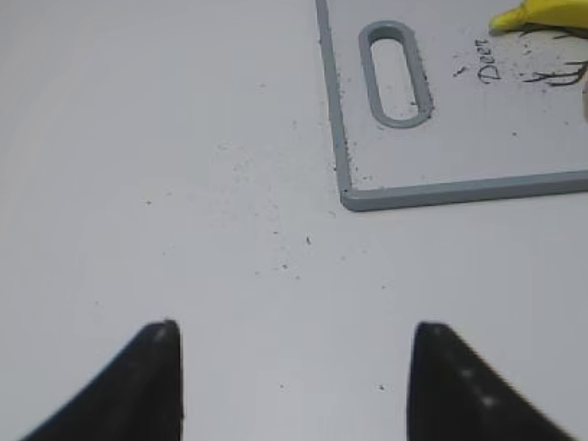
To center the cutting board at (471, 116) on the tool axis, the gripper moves 12 centimetres to the right and 4 centimetres down.
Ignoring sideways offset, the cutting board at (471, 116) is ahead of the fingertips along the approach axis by 34 centimetres.
